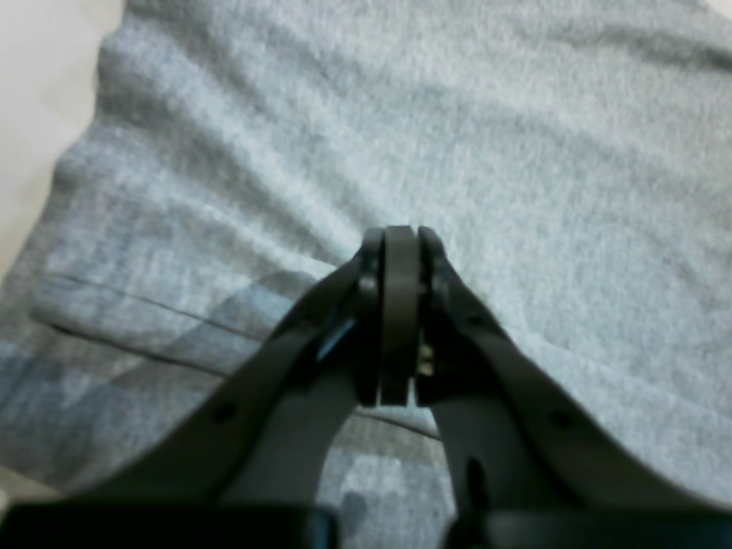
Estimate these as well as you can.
Please tell me whether the point at (524, 46) or the point at (110, 39) is farther from the camera. point at (524, 46)
distance from camera to the point at (48, 51) in mm? A rough figure will do. Number only. 178
How far into the scene is the point at (91, 183), counting from the camera in mm? A rough figure will do. Number only. 173
What depth does the camera see the grey T-shirt at (486, 153) at in mm? A rough figure will do. Number only. 209
